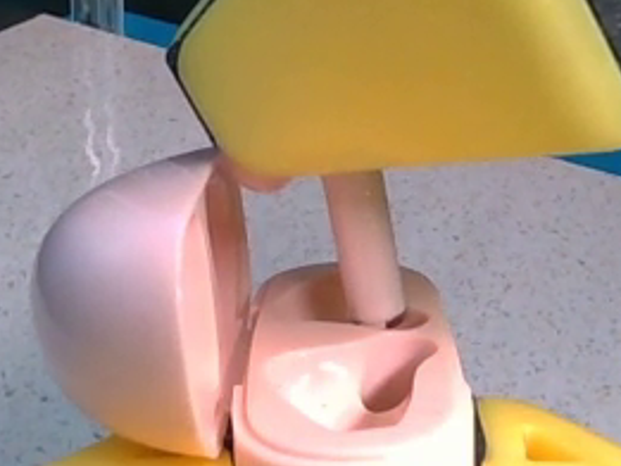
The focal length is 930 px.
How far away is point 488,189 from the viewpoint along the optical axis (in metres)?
0.653

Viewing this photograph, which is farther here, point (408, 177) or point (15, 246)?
point (408, 177)

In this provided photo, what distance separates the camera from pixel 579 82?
0.070 meters

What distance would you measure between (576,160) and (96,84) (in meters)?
0.389

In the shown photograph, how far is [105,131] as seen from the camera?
2.247 feet

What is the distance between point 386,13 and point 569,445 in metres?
0.039

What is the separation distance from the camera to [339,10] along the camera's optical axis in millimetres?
76

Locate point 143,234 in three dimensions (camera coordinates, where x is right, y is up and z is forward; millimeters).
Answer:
(-13, 0, 74)

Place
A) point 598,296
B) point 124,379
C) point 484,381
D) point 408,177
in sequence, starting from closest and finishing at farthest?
1. point 124,379
2. point 484,381
3. point 598,296
4. point 408,177

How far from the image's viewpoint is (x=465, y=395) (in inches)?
3.02

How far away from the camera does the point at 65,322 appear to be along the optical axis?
7.5cm

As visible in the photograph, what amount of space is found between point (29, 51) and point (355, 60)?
777 millimetres

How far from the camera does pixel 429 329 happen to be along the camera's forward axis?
86 millimetres

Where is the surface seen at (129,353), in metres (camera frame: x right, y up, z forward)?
(-0.014, -0.009, 0.073)

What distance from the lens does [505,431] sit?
81mm

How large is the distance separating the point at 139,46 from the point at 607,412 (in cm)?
52.8

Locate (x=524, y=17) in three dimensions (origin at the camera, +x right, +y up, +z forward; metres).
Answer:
(0.016, 0.016, 0.069)

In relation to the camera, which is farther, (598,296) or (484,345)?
(598,296)

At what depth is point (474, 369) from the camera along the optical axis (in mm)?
495

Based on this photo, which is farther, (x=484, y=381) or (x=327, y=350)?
(x=484, y=381)

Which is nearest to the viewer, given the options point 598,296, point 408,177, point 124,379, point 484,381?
point 124,379
